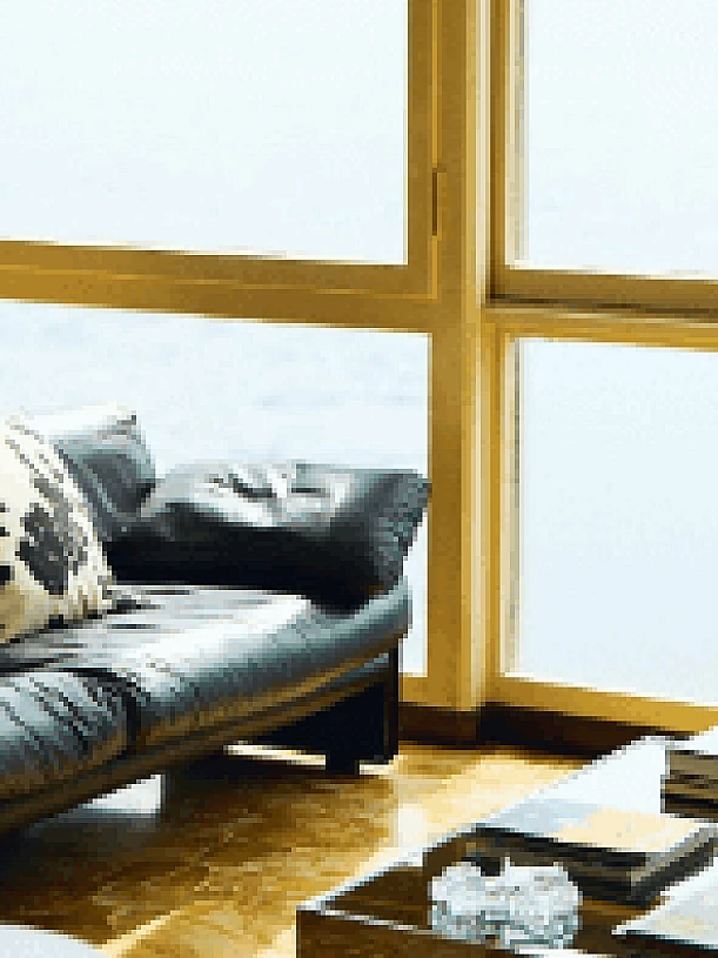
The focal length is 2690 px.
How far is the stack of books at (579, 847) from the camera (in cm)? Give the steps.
Edges: (476, 823), (703, 865)
Physical size ≈ 33.4 cm
Size in the image = sqrt((703 - 476)^2 + (865 - 823)^2) = 231 px
Depth = focal length * physical size / size in the image = 2690 * 33.4 / 231 = 388.9 cm
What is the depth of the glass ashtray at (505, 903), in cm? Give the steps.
Edges: (428, 902), (580, 902)
Physical size ≈ 20.7 cm
Size in the image = 580 - 428 = 152 px
Depth = focal length * physical size / size in the image = 2690 * 20.7 / 152 = 366.3 cm
